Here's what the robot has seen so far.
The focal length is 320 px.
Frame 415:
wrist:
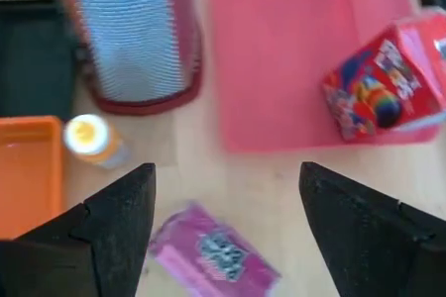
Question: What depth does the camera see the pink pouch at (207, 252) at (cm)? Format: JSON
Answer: {"value_cm": 18.9}

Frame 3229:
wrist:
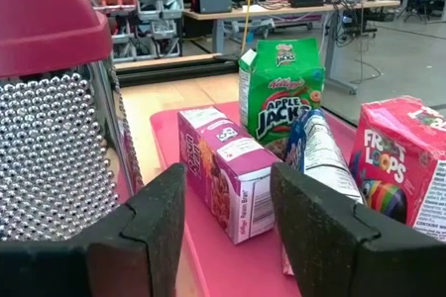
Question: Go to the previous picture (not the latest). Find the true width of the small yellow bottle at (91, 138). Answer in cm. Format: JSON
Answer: {"value_cm": 3.5}

